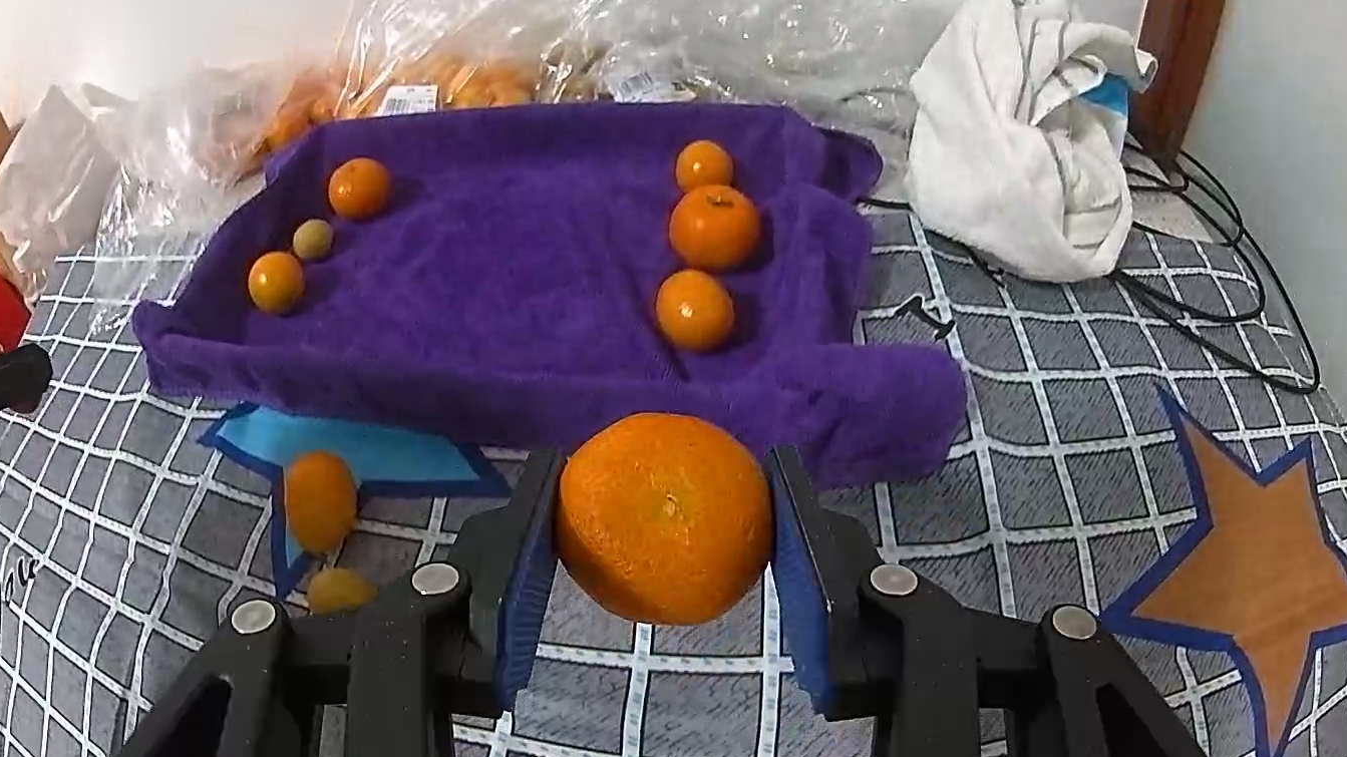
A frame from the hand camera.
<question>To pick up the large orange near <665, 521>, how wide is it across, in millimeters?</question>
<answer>37 millimeters.</answer>
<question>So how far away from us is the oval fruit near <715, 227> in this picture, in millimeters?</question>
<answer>277 millimeters.</answer>
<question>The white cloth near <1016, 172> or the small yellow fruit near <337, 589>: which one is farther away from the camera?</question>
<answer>The white cloth.</answer>
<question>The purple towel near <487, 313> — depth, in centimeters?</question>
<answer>28.8 centimeters.</answer>
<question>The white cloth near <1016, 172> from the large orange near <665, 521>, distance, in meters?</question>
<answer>0.247 meters.</answer>
